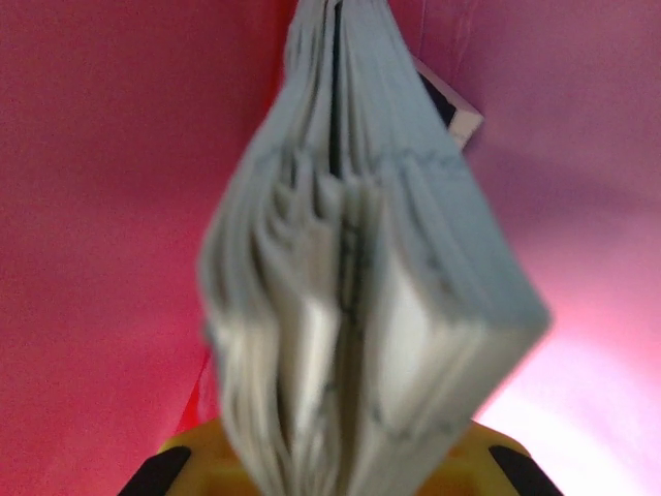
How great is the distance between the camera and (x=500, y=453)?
60 mm

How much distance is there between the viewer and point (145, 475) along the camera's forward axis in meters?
0.056

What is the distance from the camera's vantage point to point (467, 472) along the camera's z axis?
0.056 meters

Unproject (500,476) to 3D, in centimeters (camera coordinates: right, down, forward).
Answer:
(2.3, 3.1, 5.5)

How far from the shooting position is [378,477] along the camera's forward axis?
56 millimetres

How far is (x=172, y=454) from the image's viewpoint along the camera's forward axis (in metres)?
0.061

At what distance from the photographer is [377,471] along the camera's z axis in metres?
0.057

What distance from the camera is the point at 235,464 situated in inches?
2.33

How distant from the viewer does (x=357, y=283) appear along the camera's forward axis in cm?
6.8

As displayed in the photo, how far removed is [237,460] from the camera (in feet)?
0.196
